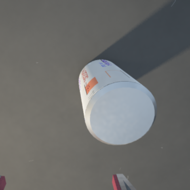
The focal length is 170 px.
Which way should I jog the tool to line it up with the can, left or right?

right

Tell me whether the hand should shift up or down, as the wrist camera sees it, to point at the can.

up

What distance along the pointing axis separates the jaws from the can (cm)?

5.1

